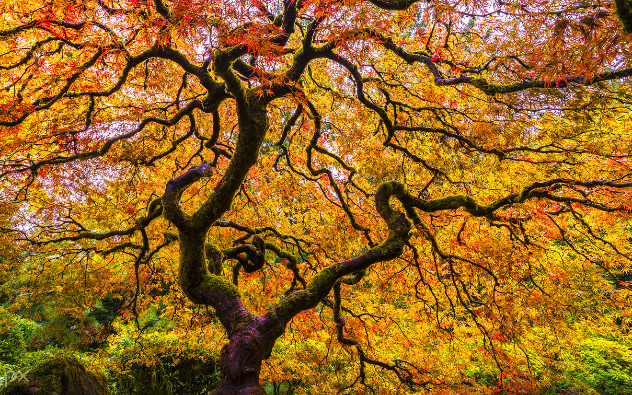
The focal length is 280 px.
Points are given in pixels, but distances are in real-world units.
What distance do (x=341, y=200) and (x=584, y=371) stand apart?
30.8 ft

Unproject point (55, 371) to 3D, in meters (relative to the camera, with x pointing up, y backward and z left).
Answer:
(-1.34, -1.96, 2.00)

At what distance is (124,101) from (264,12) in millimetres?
2427

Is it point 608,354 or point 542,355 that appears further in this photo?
point 608,354

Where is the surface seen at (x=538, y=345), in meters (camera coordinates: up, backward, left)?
(-1.91, -3.83, -2.81)

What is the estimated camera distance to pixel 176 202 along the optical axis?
238 cm

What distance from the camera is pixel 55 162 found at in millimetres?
2363

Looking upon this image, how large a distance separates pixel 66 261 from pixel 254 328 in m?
3.08

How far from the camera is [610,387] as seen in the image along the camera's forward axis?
30.9 ft

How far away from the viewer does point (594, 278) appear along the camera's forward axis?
10.8ft

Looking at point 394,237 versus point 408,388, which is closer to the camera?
point 394,237

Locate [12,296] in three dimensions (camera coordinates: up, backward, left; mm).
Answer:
(-2391, -6176, 7385)

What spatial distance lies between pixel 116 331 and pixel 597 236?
24.3ft

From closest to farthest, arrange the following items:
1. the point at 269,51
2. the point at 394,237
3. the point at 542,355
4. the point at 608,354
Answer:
the point at 269,51, the point at 394,237, the point at 542,355, the point at 608,354

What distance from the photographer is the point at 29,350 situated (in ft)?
23.5

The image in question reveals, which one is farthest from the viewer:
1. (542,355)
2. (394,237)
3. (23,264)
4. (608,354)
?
(608,354)

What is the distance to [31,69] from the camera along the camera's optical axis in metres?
2.45

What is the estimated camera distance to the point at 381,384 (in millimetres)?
4113

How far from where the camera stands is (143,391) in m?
4.69

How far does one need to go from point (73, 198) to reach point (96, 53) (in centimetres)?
210

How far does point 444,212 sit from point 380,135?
1.32 m

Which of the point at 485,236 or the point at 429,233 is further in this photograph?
the point at 485,236

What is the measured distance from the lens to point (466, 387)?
2.75 metres
